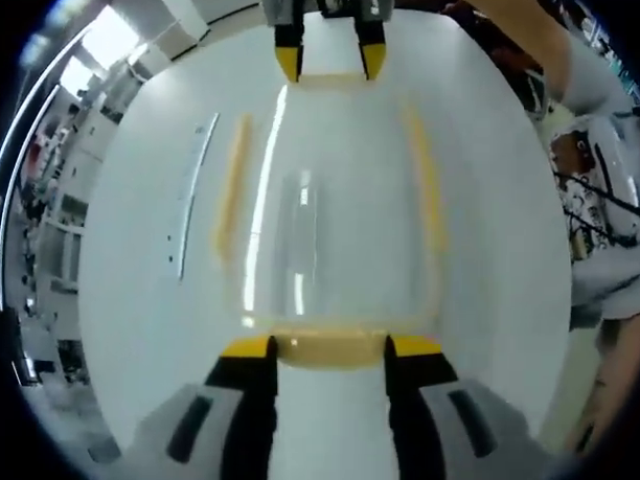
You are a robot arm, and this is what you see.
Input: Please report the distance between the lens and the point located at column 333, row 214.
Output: 24 cm
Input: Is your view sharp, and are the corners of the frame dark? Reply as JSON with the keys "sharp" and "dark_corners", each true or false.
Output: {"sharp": false, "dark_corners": true}
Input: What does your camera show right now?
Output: Yellow-tipped grippers are at opposite ends of a clear, see-through container on a white table, with a thin ruler-like strip lying to the left and a cluttered room around the edges.
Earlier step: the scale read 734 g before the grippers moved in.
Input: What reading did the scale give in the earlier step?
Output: 734 g
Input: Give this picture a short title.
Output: Grippers at a clear container
